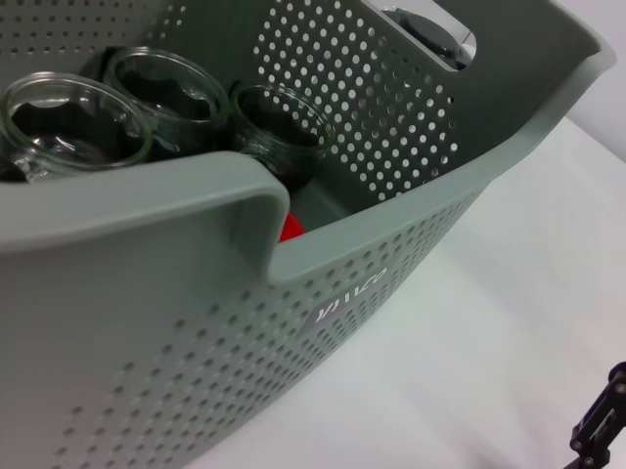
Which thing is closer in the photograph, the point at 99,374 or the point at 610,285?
the point at 99,374

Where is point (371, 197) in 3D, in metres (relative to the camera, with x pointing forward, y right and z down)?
(0.417, 0.045, -0.029)

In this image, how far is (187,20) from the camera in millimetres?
421

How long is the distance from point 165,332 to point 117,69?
27.7 cm

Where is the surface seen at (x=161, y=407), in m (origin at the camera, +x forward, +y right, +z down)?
(0.168, -0.040, 0.048)

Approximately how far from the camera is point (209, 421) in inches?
8.45

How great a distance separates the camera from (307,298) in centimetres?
18.5

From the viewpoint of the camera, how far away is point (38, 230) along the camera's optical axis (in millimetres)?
68

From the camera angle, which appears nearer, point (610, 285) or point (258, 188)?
point (258, 188)

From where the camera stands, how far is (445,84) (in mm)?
367

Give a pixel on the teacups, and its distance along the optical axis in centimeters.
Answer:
(280, 127), 44.4 centimeters

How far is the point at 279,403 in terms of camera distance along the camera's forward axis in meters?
0.303

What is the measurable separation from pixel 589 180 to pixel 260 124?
0.459 meters

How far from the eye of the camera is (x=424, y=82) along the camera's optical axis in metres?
0.376

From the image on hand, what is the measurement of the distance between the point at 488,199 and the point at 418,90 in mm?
218

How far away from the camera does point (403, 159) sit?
15.52 inches

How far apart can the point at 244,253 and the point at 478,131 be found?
10.68 inches

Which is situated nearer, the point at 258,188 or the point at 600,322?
the point at 258,188
